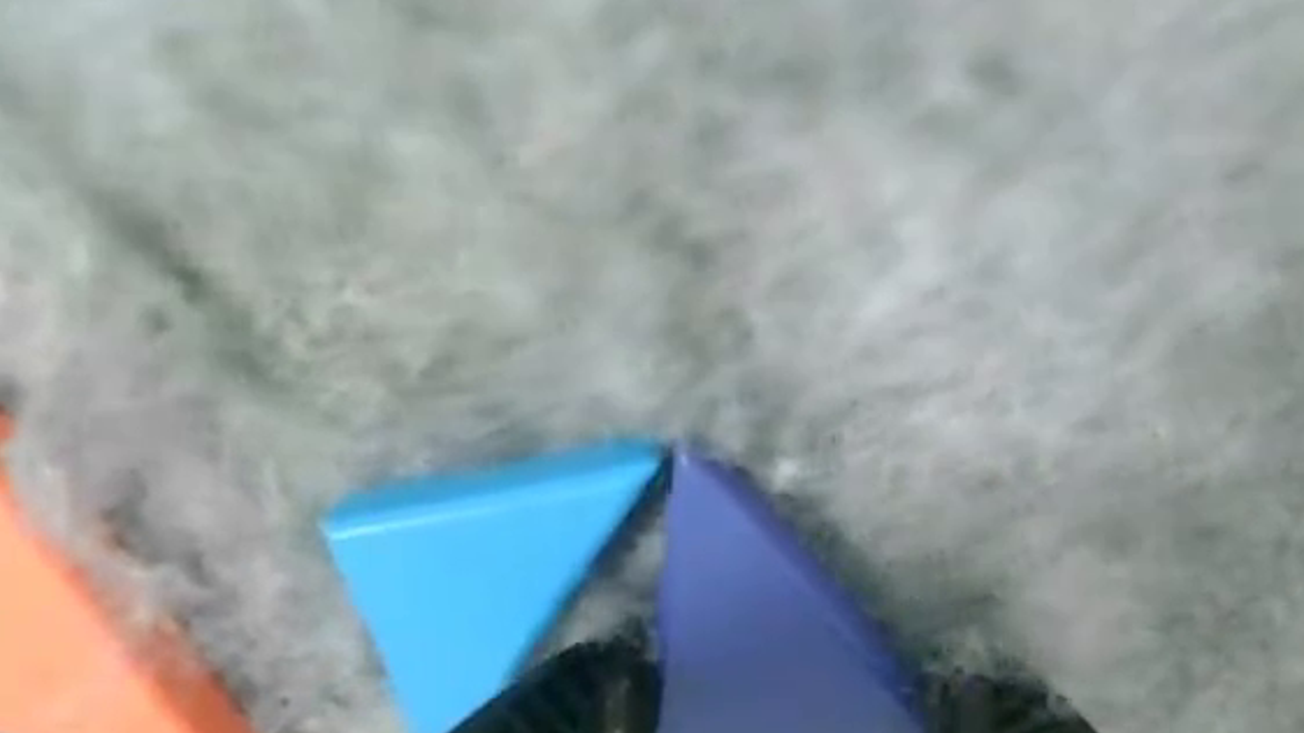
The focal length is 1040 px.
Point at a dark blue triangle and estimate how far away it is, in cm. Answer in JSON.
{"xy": [759, 680], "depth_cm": 11.2}
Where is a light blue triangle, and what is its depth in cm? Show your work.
Position in the image: (481, 571)
Opposite edges: (367, 629), (632, 517)
Span in the image = √((632 - 367)² + (629 - 517)²) = 288 px
Actual span ≈ 3.1 cm
Distance from the camera = focal length × actual span / span in the image = 1040 × 3.1 / 288 = 11.2 cm
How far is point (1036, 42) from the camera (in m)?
0.09
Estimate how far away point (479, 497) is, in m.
0.10
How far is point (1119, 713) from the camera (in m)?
0.12
